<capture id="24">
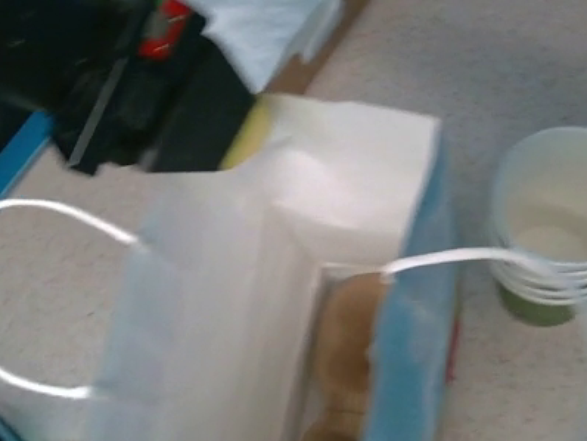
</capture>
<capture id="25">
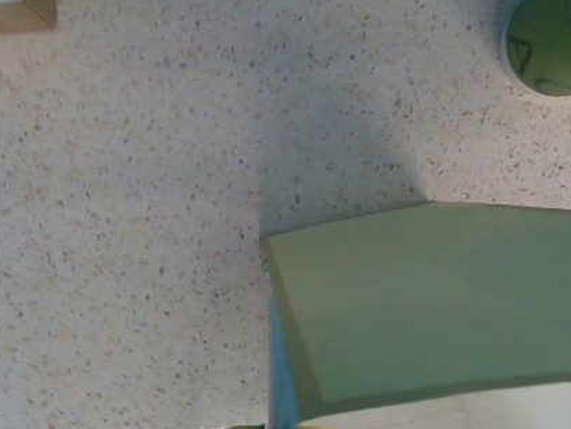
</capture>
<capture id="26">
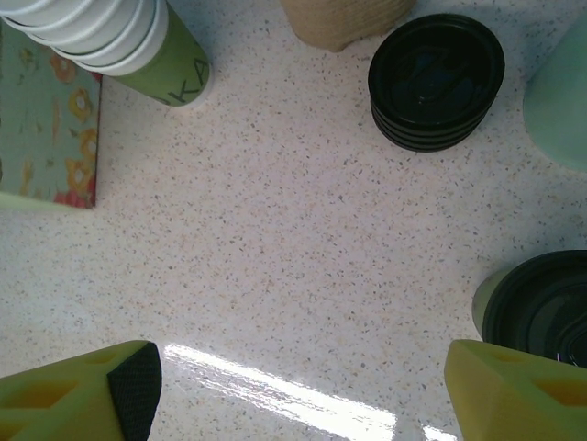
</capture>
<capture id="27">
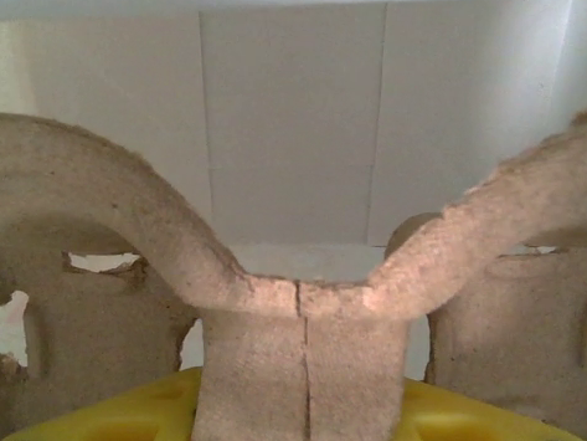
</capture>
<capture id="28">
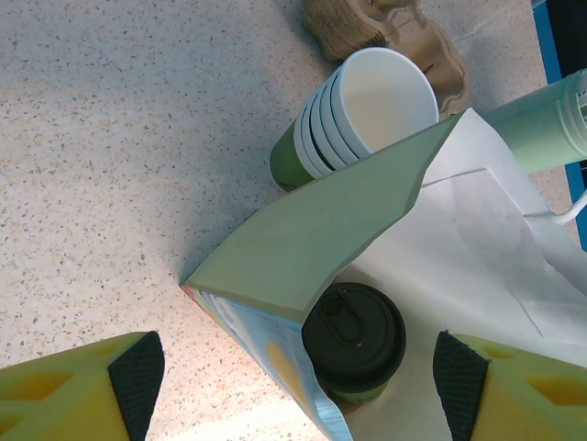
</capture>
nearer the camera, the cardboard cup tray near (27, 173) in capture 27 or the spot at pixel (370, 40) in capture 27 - The cardboard cup tray near (27, 173) in capture 27.
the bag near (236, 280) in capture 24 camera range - 32.6 cm.
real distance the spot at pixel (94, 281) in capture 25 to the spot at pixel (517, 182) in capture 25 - 27.2 cm.
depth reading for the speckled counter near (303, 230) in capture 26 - 32.5 cm.
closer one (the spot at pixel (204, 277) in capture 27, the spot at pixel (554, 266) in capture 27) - The spot at pixel (204, 277) in capture 27.
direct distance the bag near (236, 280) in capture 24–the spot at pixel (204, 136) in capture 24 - 11.1 cm.
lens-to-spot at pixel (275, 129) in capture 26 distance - 34.1 cm.
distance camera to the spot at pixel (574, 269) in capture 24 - 31.3 cm.
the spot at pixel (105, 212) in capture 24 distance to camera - 63.8 cm.
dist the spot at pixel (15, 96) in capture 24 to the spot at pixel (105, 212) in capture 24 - 45.2 cm.
